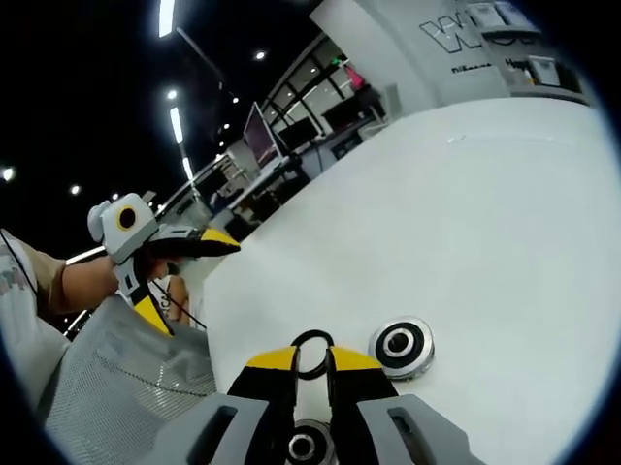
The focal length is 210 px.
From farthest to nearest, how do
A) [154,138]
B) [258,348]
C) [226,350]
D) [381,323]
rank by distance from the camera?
[154,138]
[226,350]
[258,348]
[381,323]

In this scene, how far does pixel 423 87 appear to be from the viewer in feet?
4.42

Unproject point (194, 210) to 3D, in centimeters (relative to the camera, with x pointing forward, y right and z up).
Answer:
(409.7, -270.4, 81.8)

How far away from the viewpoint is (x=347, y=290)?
19.9cm

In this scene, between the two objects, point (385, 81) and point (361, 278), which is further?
point (385, 81)

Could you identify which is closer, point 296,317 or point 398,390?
point 398,390

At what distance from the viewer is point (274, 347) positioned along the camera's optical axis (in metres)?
0.19

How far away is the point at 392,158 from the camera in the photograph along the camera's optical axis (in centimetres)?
42.6

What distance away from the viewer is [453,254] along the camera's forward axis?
0.496 ft

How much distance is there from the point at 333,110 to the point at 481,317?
3.28m

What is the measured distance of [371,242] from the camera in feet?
0.78

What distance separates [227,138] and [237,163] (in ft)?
2.20

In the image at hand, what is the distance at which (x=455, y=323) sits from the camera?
0.357 ft

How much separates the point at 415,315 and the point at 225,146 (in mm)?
5114

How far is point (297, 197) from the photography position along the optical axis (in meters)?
0.62

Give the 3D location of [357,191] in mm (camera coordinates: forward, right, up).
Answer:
(382, 87, 107)

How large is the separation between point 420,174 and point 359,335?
27.5cm

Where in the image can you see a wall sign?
[457, 33]
